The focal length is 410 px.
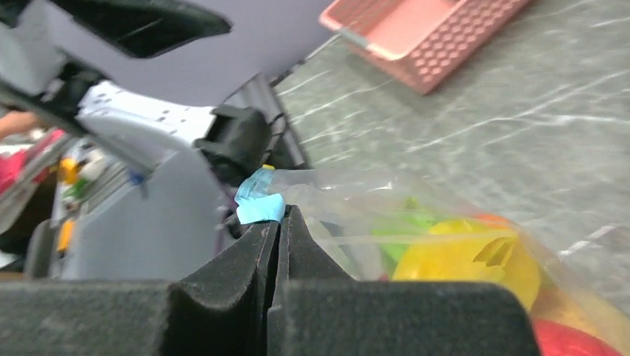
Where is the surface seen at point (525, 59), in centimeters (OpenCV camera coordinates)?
(24.9, -14.1, 48.7)

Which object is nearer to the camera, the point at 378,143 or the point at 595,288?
the point at 595,288

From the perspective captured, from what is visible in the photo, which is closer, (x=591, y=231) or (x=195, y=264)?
(x=591, y=231)

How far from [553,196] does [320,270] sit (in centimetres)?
37.9

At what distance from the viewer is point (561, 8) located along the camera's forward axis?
0.497 m

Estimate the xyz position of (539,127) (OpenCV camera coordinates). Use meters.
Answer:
(0.235, -0.054, 0.435)

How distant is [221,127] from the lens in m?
0.487

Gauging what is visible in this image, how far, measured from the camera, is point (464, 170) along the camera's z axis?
455 millimetres

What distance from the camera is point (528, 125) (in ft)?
1.452

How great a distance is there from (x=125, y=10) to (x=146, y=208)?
0.581m

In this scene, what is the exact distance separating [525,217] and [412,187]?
0.123 m

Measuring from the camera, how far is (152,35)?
25.6 centimetres

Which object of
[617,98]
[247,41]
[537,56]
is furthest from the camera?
[247,41]

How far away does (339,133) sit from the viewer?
0.590 meters

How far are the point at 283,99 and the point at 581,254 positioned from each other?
0.491 meters

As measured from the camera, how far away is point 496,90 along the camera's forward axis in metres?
0.486

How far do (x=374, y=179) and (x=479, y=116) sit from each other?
0.142 metres

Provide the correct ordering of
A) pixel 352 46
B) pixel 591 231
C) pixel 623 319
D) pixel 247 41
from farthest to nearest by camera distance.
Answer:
1. pixel 247 41
2. pixel 352 46
3. pixel 591 231
4. pixel 623 319

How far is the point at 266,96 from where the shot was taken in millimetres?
734

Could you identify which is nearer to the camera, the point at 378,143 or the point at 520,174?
the point at 520,174

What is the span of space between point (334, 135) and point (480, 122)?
0.200 m

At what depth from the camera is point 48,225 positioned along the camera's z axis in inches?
36.21

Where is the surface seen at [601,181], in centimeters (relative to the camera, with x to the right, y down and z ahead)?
(25.8, 0.3, 37.7)
